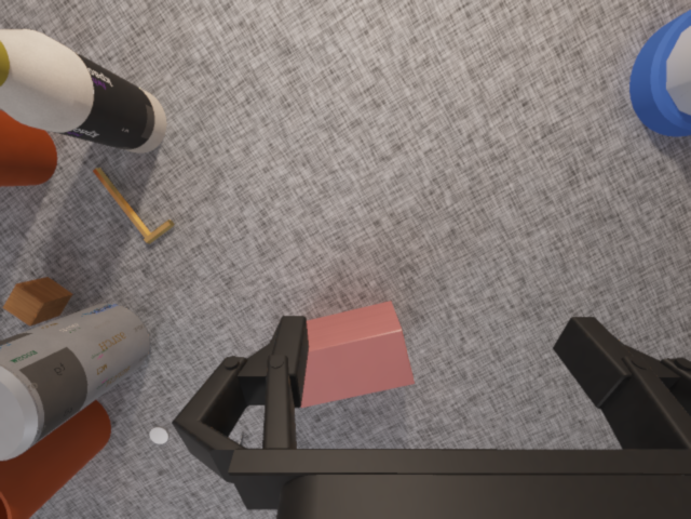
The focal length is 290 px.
Depth to the can at x=64, y=370, please. Tell me briefly.
=> About 20.3 centimeters from the camera.
What depth does the camera see the hex key at x=131, y=212 at? Answer in a sentence.
=> It's 26.0 centimeters away.
How far into the scene is the mug at x=52, y=462, counting from the camera? Tell me briefly.
=> Maybe 24.8 centimeters.
what depth is the bottle at x=75, y=94 at
Answer in a sentence.
=> I'd estimate 17.1 centimeters.
Straight-line distance, the hex key at x=131, y=212 to the box at x=355, y=355? Tell me briefly.
=> Best guess: 23.4 centimeters.
